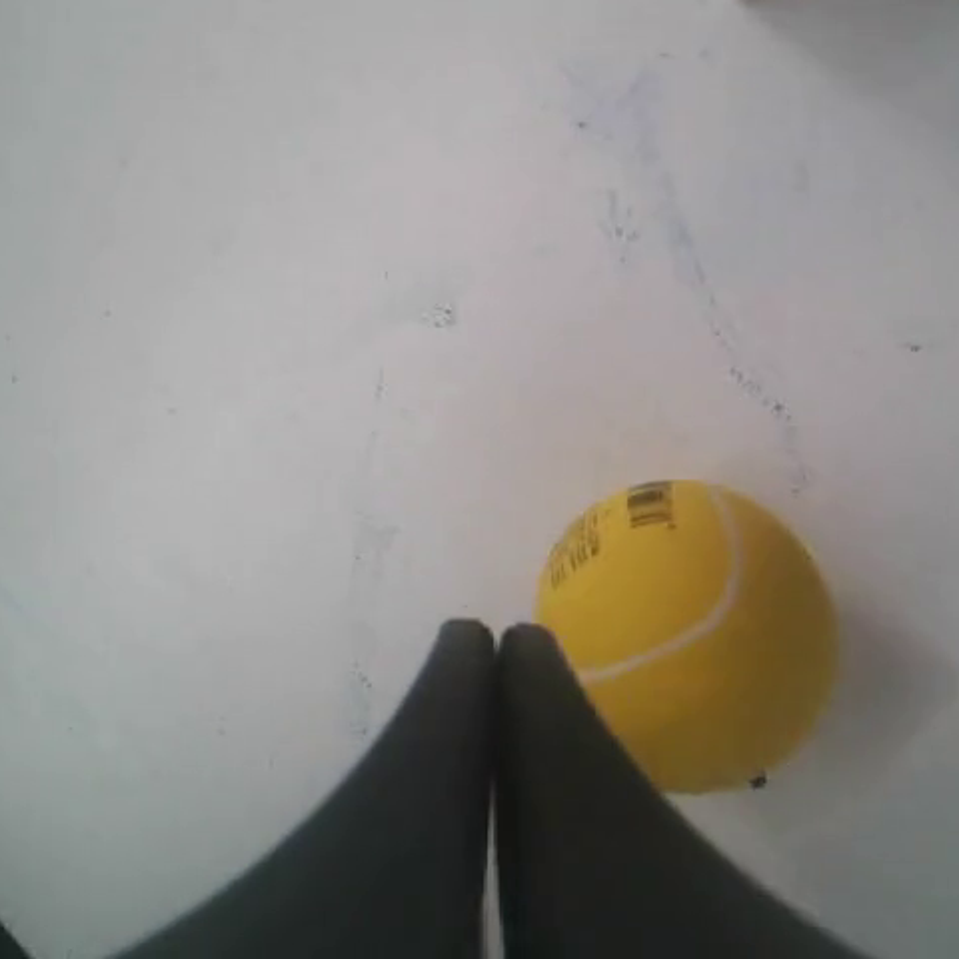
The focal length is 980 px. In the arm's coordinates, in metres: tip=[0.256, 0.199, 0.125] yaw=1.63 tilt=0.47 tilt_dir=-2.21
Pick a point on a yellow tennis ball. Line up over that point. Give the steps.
Yellow tennis ball: at (690, 632)
Where the gripper would land: (594, 612)
Offset right in the picture ≈ 0.016 m
Offset up in the picture ≈ -0.002 m
Picture right, in the arm's axes = (cos(yaw), sin(yaw)) = (cos(1.63), sin(1.63)) = (-0.059, 0.998)
Picture up, in the arm's axes = (-sin(yaw), cos(yaw)) = (-0.998, -0.059)
Move = offset right × picture right + offset up × picture up = 0.016 × (-0.059, 0.998) + (-0.002) × (-0.998, -0.059) = (0.001, 0.016) m
Goal = tip + move = (0.256, 0.199) + (0.001, 0.016) = (0.257, 0.215) m
Distance to move = √(0.001² + 0.016²) = 0.016 m
Already lined up (within 0.02 m)? 0.016 < 0.02, so yes
